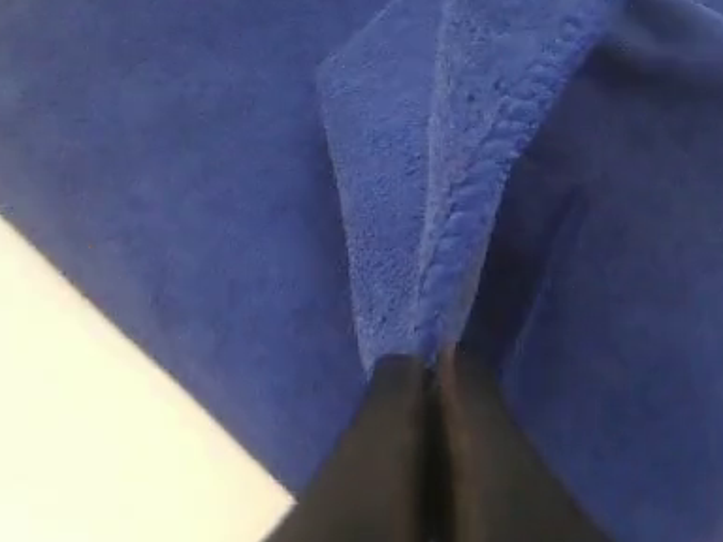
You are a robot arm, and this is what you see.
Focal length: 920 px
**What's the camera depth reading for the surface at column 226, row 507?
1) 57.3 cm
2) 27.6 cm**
2

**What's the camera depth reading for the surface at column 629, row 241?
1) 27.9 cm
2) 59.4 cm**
1

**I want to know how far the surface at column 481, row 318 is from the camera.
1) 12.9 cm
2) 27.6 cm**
2

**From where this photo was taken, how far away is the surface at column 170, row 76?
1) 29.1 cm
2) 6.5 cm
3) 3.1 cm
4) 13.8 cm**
1

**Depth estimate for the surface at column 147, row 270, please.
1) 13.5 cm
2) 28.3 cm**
2

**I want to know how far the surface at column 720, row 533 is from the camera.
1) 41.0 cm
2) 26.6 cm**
2

